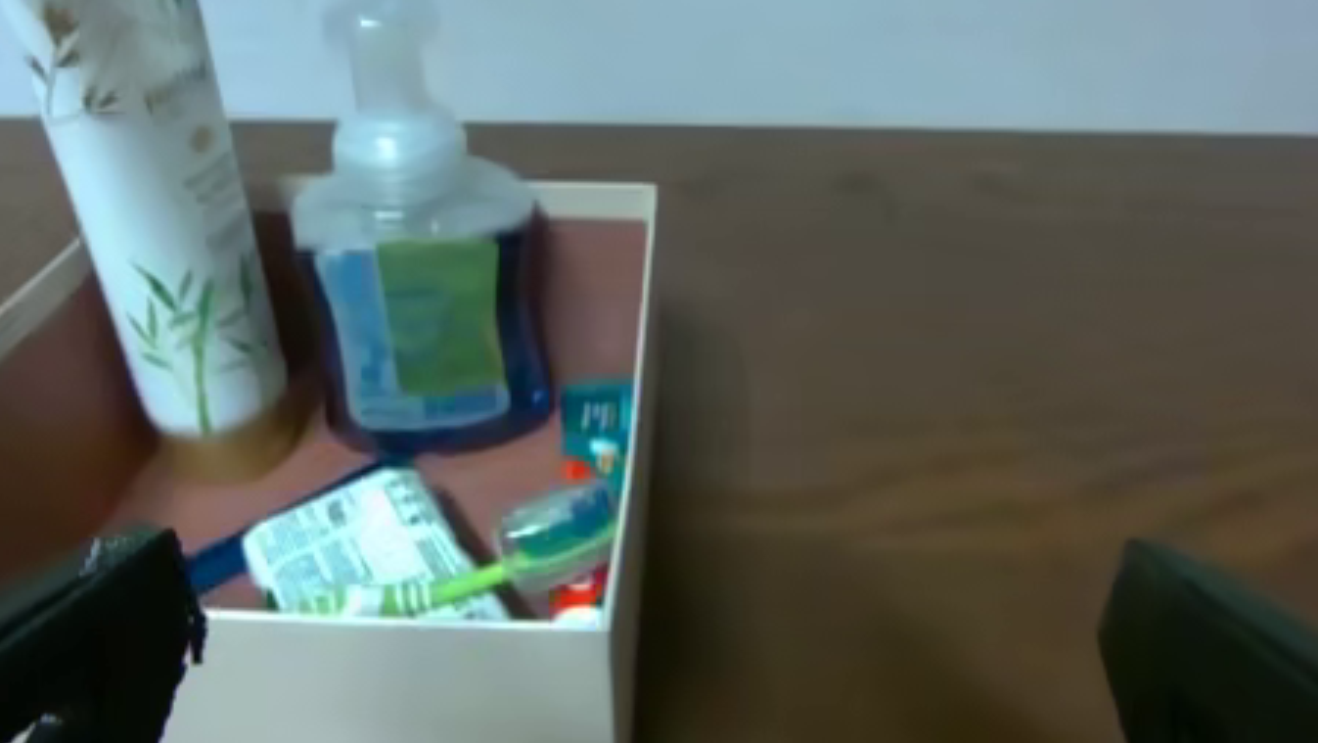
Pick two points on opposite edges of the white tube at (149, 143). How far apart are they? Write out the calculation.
Real span ≈ 4.7 cm
Edge pixels: (59, 166), (227, 124)
Span in the image = √((227 − 59)² + (166 − 124)²) = 173 px
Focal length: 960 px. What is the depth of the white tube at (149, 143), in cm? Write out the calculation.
Depth = focal length × real span ÷ span in the image = 960 × 4.7 ÷ 173 = 26.1 cm
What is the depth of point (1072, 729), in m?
0.258
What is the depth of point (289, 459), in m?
0.345
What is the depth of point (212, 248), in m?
0.291
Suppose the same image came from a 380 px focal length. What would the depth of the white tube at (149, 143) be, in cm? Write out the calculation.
Depth = focal length × real span ÷ span in the image = 380 × 4.7 ÷ 173 = 10.3 cm
